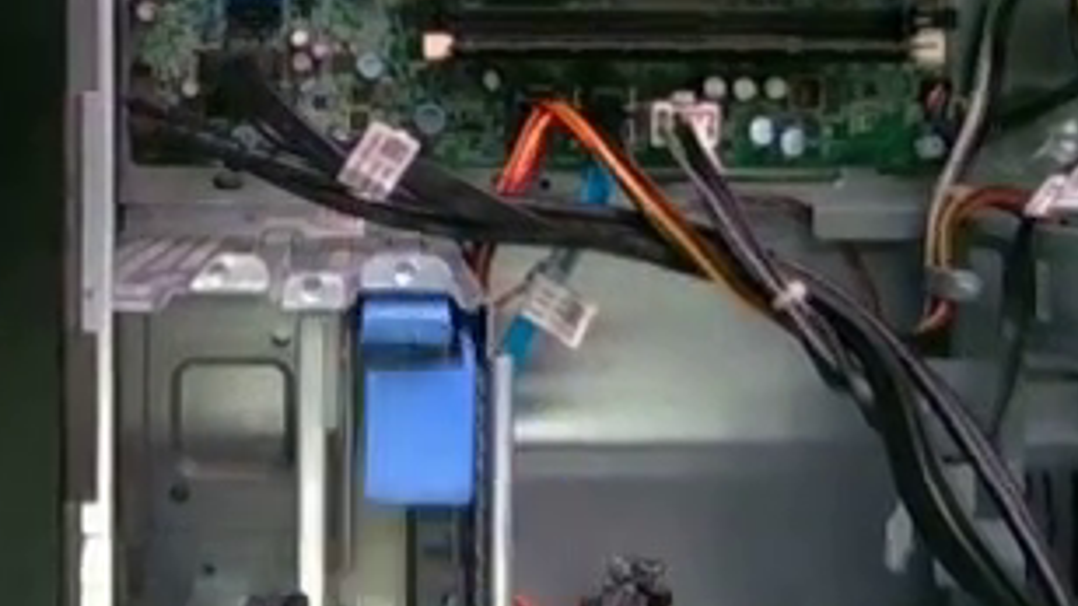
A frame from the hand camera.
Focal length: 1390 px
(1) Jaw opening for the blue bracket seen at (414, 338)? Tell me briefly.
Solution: Side to side, the width of the blue bracket seen at (414, 338) is about 2.2 cm.
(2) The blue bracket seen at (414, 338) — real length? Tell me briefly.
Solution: From one end to the other, the blue bracket seen at (414, 338) is roughly 4.1 cm.
